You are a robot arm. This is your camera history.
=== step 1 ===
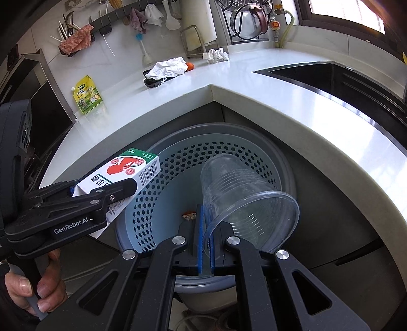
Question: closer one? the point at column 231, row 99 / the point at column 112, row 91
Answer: The point at column 231, row 99.

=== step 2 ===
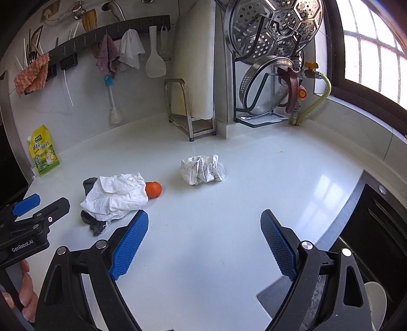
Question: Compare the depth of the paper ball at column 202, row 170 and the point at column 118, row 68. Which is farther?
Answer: The point at column 118, row 68.

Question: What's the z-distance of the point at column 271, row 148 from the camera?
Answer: 366 mm.

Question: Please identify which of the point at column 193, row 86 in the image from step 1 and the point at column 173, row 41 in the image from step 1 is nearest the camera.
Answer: The point at column 193, row 86 in the image from step 1.

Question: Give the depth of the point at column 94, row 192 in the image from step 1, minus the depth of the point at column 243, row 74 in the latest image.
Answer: -216 mm.

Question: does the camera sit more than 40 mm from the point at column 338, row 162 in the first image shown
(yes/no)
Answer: Yes.

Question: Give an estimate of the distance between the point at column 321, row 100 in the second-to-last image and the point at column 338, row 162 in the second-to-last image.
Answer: 103 mm.

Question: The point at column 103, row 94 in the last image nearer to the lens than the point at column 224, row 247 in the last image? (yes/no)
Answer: No.

